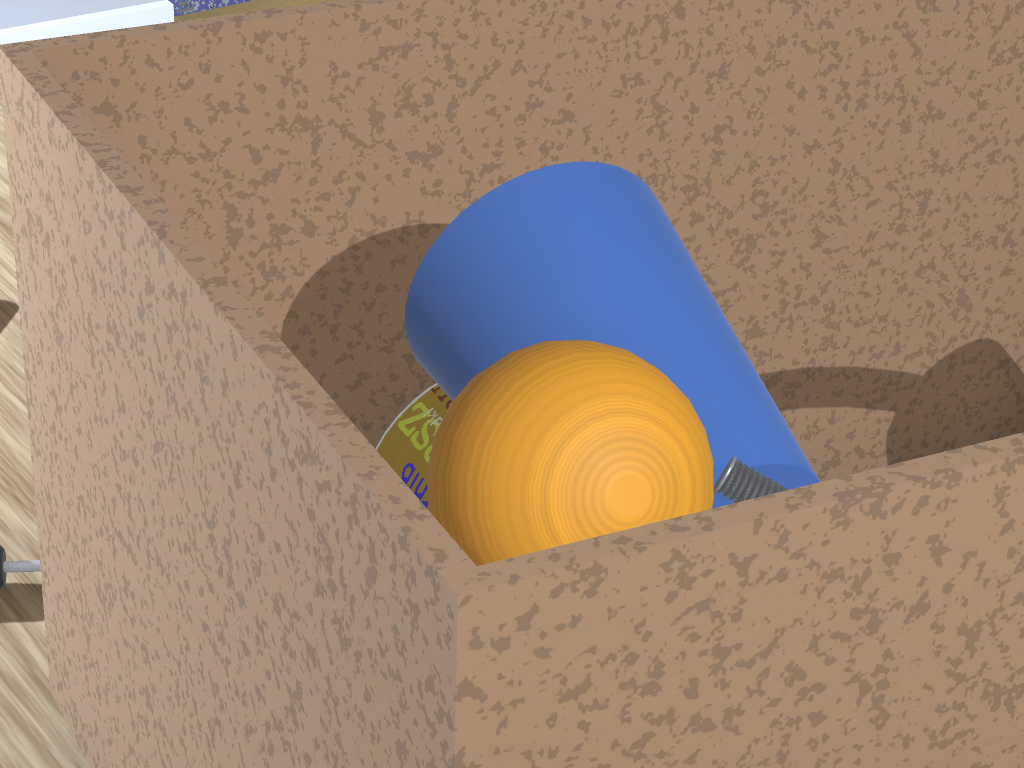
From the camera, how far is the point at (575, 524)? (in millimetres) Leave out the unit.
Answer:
514
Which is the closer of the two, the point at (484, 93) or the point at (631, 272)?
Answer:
point at (631, 272)
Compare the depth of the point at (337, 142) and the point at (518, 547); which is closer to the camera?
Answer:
point at (518, 547)
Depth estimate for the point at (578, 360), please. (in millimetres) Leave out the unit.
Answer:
528
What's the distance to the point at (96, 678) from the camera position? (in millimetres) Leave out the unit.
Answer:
679
